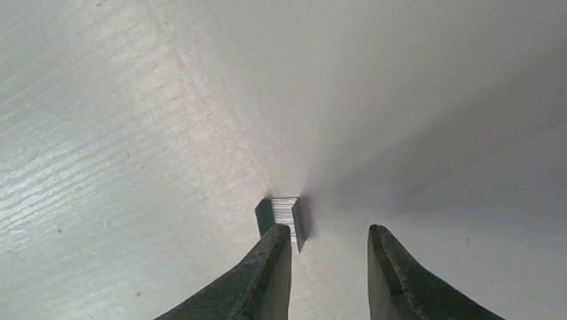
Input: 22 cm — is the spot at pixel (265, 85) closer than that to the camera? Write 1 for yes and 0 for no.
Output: 1
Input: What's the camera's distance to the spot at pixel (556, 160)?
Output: 13.6 cm
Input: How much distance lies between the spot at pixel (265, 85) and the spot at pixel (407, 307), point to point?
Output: 8.9 cm
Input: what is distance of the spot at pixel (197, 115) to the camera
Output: 16.2 cm
